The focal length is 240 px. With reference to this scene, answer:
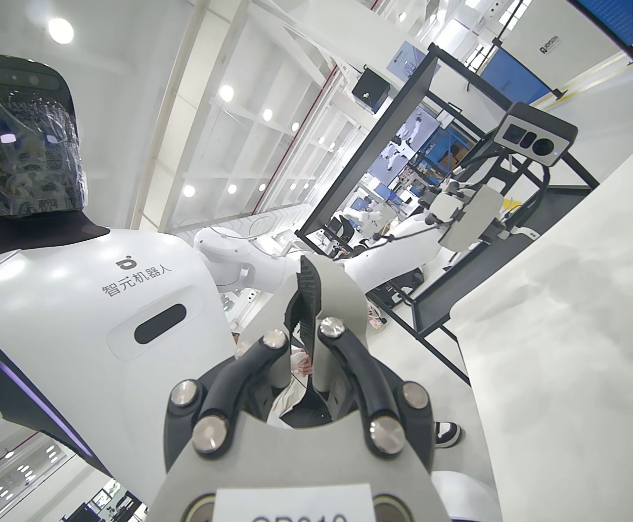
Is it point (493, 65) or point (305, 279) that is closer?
point (305, 279)

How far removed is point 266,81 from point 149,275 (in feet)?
13.009

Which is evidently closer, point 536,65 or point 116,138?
point 536,65

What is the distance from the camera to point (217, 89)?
9.098 ft

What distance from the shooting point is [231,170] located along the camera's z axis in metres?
4.086

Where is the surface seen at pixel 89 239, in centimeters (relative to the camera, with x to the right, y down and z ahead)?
(-28.1, -2.5, 30.1)

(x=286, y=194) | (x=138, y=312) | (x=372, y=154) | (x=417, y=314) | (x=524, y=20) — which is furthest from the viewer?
(x=286, y=194)

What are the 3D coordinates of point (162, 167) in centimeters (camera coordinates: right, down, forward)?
(-193.9, -120.1, 314.4)

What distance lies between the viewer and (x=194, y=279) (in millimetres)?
344

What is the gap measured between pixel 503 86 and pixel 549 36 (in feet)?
1.903

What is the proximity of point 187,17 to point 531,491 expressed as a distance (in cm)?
353.4

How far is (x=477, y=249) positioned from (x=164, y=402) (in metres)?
1.139

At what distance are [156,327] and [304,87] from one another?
468.1 cm

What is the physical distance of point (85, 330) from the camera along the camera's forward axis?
0.756 feet

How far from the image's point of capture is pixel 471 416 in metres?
1.050

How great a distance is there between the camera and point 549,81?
179.5cm

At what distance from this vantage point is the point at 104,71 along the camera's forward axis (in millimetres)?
2001

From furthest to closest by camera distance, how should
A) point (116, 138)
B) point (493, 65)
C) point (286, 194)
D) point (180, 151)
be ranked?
point (286, 194) > point (180, 151) > point (116, 138) > point (493, 65)

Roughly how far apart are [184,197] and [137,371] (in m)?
3.993

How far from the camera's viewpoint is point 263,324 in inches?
3.57

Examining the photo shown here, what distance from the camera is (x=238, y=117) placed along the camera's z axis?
3.376 m

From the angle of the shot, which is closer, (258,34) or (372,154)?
(372,154)

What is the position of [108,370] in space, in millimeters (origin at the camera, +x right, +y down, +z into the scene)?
(-204, 113, 240)
